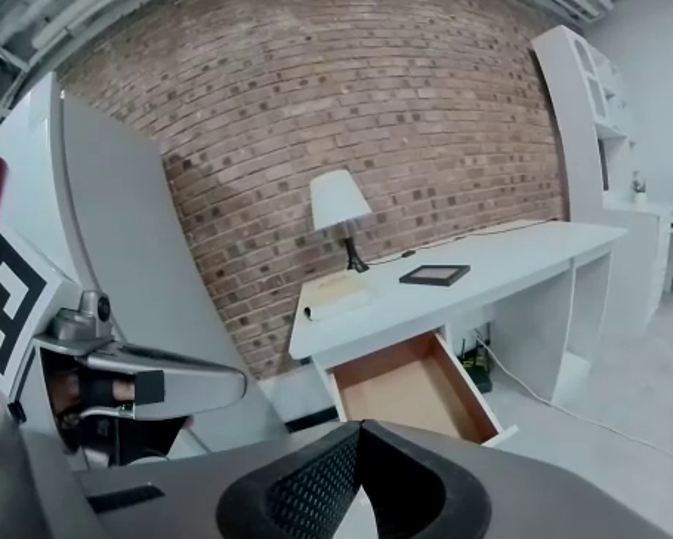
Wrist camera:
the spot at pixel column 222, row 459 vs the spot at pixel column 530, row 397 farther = spot at pixel column 530, row 397
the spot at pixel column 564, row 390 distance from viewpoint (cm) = 61.6
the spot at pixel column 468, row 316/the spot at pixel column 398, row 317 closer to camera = spot at pixel column 398, row 317
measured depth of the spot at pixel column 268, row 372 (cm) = 102.3
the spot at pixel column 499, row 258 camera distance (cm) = 53.7
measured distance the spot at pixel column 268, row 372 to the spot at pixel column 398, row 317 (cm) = 87.2
